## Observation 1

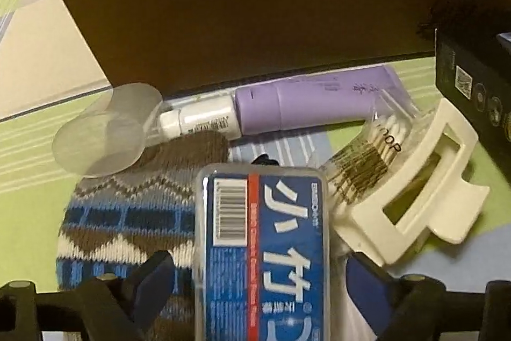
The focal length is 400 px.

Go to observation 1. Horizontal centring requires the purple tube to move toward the left.
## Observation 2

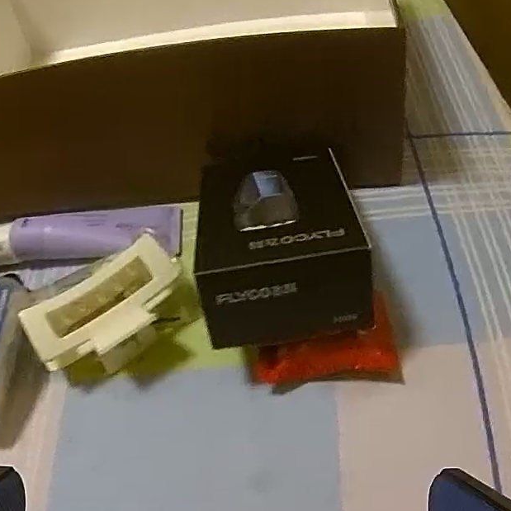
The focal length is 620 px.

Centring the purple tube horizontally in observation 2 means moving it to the right.
